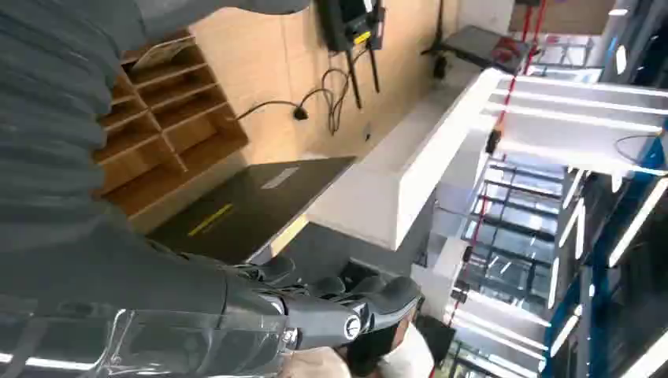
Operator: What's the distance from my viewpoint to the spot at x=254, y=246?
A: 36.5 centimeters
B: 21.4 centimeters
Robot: A
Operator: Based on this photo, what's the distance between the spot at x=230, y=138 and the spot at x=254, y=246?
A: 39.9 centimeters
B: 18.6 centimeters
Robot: B
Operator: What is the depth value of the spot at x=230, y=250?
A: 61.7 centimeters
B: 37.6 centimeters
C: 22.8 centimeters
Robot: B
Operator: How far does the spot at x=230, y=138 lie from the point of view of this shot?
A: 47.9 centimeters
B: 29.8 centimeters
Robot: A
